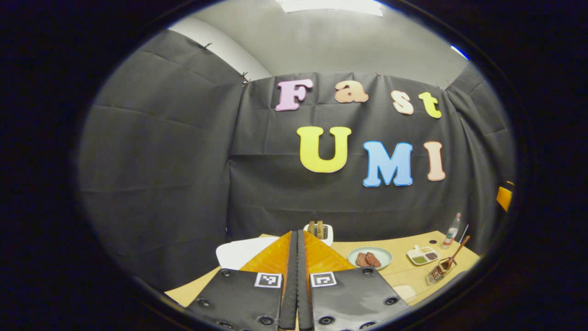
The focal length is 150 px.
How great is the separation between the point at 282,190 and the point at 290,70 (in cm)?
282.3

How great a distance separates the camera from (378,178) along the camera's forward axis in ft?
2.641

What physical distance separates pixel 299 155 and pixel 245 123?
576 mm

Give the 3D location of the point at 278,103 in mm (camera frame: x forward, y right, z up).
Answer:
(1090, -138, 600)

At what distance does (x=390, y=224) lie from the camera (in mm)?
719

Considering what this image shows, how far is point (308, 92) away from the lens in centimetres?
103.3

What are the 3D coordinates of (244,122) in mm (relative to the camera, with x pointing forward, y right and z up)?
(1133, -433, 429)

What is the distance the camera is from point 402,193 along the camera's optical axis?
0.730 meters

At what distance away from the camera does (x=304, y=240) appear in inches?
4.95

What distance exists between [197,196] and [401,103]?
1.657m

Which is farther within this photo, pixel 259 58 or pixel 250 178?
pixel 259 58

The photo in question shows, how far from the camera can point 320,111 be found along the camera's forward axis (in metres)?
0.976

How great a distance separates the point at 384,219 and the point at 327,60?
2.816m

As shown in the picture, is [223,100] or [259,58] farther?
[259,58]

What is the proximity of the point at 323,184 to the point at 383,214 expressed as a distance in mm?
451

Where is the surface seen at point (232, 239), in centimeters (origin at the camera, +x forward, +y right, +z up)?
(99.0, -51.8, -66.5)

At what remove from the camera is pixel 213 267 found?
2.496ft

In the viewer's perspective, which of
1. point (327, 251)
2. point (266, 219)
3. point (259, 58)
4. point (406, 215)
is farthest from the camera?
point (259, 58)

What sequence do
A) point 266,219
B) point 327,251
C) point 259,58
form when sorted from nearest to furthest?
point 327,251 → point 266,219 → point 259,58

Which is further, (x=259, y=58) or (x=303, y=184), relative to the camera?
(x=259, y=58)

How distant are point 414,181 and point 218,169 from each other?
136.4cm

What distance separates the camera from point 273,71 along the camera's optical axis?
2.456m

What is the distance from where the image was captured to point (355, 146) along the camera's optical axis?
2.862ft
